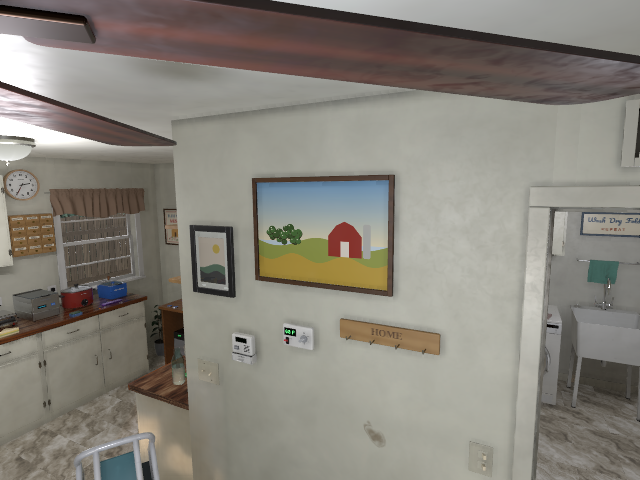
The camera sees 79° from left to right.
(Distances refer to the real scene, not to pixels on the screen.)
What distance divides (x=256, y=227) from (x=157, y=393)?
1323 millimetres

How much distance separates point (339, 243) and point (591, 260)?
3521 millimetres

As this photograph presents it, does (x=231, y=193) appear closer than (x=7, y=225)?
Yes

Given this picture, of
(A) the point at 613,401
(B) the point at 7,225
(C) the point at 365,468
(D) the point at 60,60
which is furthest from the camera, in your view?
(A) the point at 613,401

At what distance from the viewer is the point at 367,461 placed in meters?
1.626

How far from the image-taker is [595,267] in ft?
12.641

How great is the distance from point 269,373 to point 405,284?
2.647ft

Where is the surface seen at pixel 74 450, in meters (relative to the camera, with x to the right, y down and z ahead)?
(-2.013, 1.726, 3.158)

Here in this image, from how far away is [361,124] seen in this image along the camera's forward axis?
4.770 ft

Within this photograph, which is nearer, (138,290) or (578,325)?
(578,325)

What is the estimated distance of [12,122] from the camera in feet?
6.234

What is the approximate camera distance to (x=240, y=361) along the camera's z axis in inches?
70.96

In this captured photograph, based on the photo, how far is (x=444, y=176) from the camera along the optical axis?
1341mm

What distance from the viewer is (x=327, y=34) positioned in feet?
0.739

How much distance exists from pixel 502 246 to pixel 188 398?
1.760 m

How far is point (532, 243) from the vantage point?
4.033 feet

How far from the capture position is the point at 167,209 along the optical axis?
5071 mm

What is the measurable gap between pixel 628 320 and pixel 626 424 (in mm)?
965

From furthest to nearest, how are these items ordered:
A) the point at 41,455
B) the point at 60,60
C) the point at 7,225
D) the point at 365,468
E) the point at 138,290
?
the point at 138,290 > the point at 7,225 > the point at 41,455 > the point at 365,468 > the point at 60,60

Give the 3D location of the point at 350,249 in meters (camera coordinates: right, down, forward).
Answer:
(0.121, 0.038, 1.528)

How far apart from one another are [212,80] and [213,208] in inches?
29.42

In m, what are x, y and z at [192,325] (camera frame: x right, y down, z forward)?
(-0.663, 0.445, 2.004)

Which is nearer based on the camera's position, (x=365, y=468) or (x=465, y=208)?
(x=465, y=208)
